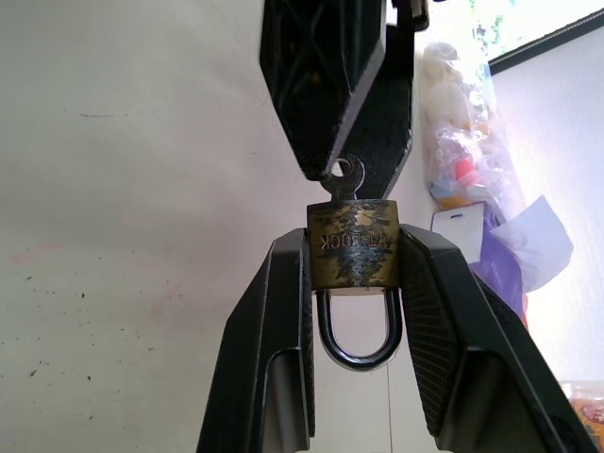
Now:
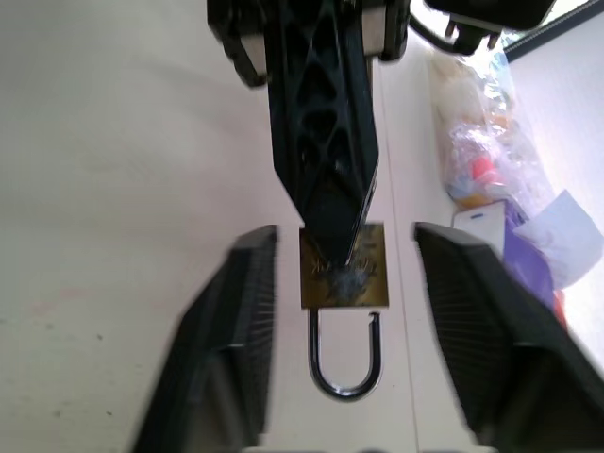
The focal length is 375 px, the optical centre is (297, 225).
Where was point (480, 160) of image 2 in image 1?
[463, 162]
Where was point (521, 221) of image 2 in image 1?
[497, 223]
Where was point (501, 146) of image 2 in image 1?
[482, 152]
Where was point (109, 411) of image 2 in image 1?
[89, 375]
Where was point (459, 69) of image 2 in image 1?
[447, 74]
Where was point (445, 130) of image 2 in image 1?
[431, 131]
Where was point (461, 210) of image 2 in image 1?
[441, 210]
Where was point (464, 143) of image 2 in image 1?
[449, 144]
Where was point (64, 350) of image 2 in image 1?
[46, 308]
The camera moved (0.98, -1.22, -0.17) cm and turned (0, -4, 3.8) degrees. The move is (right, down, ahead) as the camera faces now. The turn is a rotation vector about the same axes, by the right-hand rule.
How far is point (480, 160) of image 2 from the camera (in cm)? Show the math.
In image 1: (463, 162)
Lens distortion: small
Without the rotation = (463, 162) rotated by (0, 4, -3.8) degrees = (491, 148)
Parallax in y = 148 - 160 = -12 px
Pixels from centre = 148 - 225 = -77 px
Depth = (focal length * move down - pixels from centre * move ahead) / parallax = (375 * (-1.22) - (-77) * (-0.17)) / (-12) = (-457.5 - 13.09) / (-12) = -470.59 / (-12) = 39.2 cm
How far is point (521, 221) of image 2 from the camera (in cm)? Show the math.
In image 1: (497, 223)
Lens distortion: small
Without the rotation = (497, 223) rotated by (0, 4, -3.8) degrees = (531, 208)
Parallax in y = 208 - 221 = -13 px
Pixels from centre = 208 - 225 = -17 px
Depth = (focal length * move down - pixels from centre * move ahead) / parallax = (375 * (-1.22) - (-17) * (-0.17)) / (-13) = (-457.5 - 2.89) / (-13) = -460.39 / (-13) = 35.4 cm
